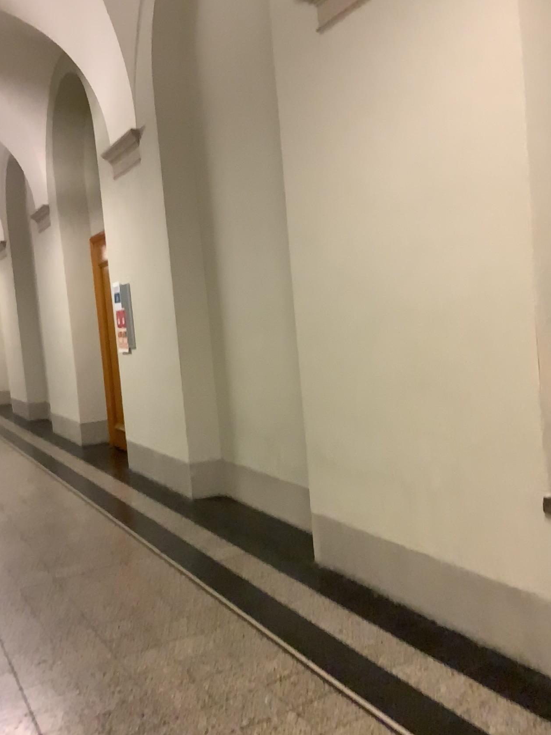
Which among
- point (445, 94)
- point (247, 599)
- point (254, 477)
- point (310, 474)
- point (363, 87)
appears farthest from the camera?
point (254, 477)

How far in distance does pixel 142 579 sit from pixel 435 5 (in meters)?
3.20

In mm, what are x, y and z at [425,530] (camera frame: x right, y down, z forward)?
(679, 733, 3187)

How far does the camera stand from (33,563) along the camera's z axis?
173 inches

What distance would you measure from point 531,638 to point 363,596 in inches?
38.8

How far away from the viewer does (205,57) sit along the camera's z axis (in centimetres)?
487

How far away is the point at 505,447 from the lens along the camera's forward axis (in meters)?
2.72

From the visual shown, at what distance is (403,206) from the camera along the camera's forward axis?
3058mm

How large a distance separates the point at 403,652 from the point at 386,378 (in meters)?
1.19

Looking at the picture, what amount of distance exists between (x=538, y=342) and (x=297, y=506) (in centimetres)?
250

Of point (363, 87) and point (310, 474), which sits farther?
point (310, 474)

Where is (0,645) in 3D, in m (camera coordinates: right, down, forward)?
(-1.27, 1.28, 3.29)

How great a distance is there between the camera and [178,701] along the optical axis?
2673 mm

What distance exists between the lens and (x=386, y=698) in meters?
2.59

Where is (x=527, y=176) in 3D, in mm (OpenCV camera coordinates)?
(906, -683, 2509)

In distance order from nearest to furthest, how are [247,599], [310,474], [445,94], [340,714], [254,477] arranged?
[340,714]
[445,94]
[247,599]
[310,474]
[254,477]

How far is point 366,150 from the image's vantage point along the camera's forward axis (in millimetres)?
3228

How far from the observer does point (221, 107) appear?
4868 mm

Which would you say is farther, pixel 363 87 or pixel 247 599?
pixel 247 599

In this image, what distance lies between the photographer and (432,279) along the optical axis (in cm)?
295

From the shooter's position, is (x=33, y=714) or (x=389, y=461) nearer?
(x=33, y=714)

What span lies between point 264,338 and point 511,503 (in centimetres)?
239

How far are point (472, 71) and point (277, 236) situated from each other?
2.11m
